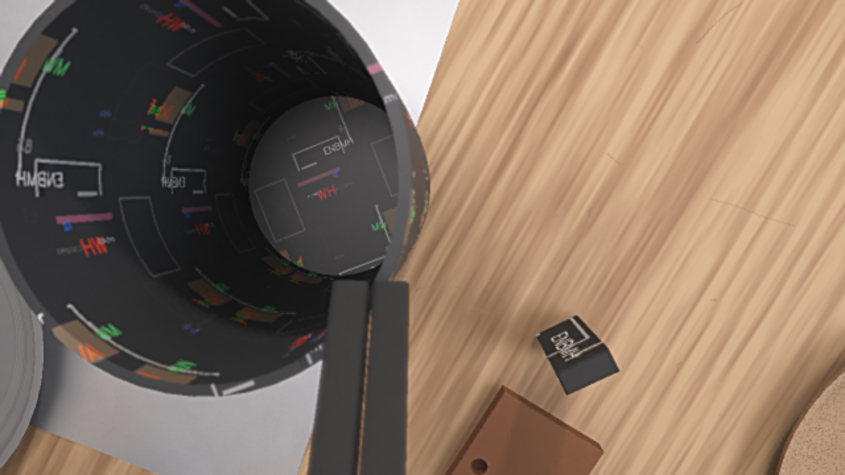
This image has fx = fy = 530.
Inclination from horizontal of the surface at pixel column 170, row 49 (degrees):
89°
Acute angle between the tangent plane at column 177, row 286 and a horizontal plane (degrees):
89°
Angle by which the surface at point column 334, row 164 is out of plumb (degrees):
90°
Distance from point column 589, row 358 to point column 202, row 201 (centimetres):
17 cm
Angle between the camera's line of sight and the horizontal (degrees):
84°
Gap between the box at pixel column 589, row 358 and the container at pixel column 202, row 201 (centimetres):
7 cm
